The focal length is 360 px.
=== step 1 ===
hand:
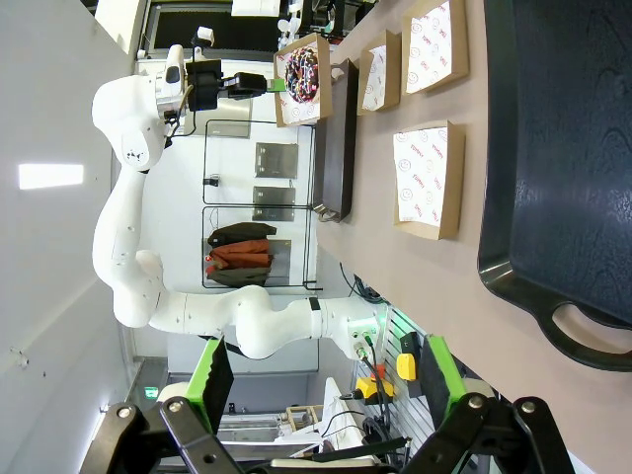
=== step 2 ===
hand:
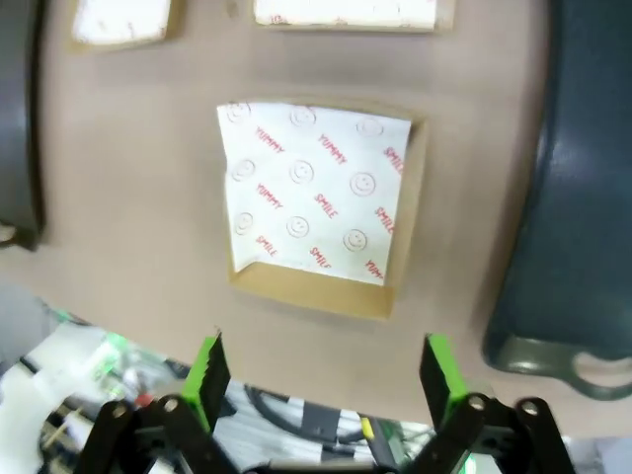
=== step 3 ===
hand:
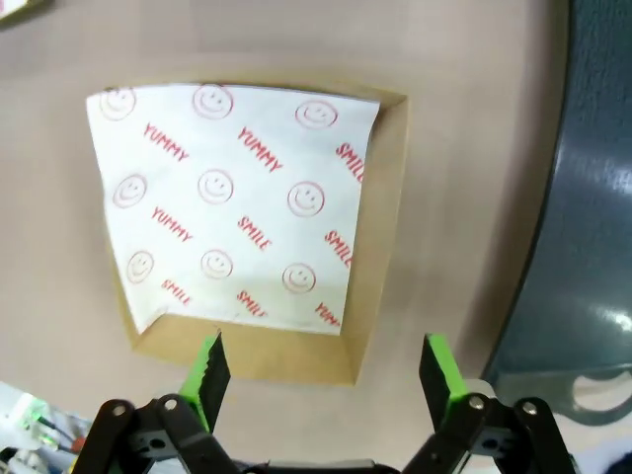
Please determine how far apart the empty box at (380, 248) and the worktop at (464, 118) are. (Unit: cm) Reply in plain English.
Somewhere around 7.5 cm.

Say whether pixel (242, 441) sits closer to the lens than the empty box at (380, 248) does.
No

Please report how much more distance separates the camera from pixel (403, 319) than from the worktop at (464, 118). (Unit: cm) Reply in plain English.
About 4.3 cm.

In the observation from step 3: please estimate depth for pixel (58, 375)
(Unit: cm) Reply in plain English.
Depth: 24.1 cm.

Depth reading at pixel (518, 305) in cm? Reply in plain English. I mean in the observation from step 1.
I'd say 27.7 cm.

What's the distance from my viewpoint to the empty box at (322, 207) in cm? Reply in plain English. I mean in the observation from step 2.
It's about 26.4 cm away.

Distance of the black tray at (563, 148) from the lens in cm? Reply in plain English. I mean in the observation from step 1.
It's 24.7 cm away.

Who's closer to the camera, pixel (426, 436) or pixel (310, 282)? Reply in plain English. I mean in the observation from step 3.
Pixel (310, 282) is nearer the lens.

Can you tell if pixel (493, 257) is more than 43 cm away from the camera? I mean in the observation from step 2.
No

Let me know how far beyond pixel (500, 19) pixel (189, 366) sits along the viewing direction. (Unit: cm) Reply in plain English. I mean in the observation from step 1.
397.1 cm more distance.

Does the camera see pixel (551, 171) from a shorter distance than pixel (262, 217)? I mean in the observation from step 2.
Yes

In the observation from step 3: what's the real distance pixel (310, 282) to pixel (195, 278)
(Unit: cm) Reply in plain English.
6.5 cm

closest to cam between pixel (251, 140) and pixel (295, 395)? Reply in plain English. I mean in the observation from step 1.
I'd say pixel (251, 140).

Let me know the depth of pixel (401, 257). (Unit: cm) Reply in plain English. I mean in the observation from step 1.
The depth is 56.9 cm.

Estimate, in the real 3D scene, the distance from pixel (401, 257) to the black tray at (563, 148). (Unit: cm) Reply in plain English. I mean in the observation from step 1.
Estimated: 34.6 cm.

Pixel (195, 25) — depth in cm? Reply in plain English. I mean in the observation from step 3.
It's about 14.3 cm away.

